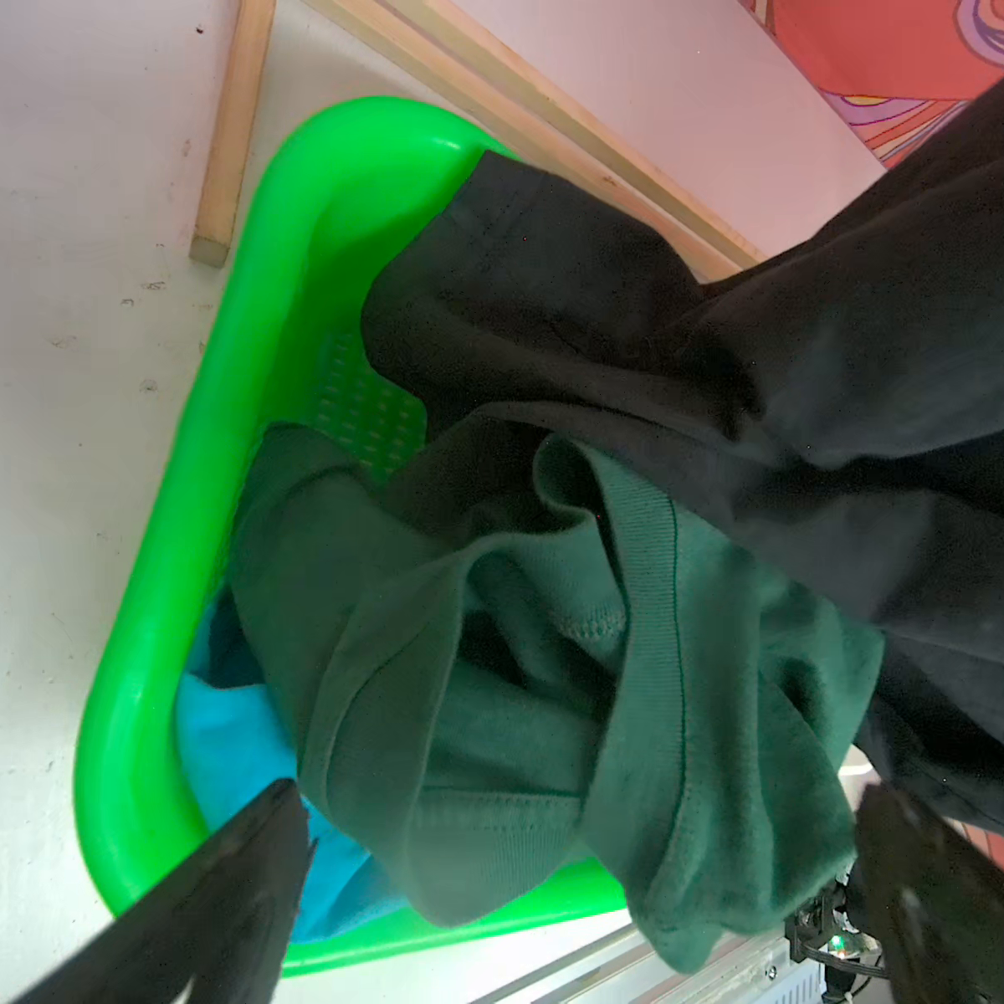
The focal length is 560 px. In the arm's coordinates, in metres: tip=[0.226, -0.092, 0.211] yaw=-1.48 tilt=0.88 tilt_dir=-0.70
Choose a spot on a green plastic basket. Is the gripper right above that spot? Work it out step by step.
Green plastic basket: at (369, 169)
Spot straight below the gripper: (280, 655)
Offset right in the picture ≈ -0.001 m
Offset up in the picture ≈ 0.164 m
Picture right, in the arm's axes = (cos(yaw), sin(yaw)) = (cos(-1.48), sin(-1.48)) = (0.091, -0.996)
Picture up, in the arm's axes = (-sin(yaw), cos(yaw)) = (0.996, 0.091)
Move = offset right × picture right + offset up × picture up = -0.001 × (0.091, -0.996) + 0.164 × (0.996, 0.091) = (0.163, 0.016) m
Target = tip + move = (0.226, -0.092) + (0.163, 0.016) = (0.389, -0.076) m
Distance to move = √(0.163² + 0.016²) = 0.164 m
Lined up (within 0.02 m)? 0.164 ≥ 0.02, so no
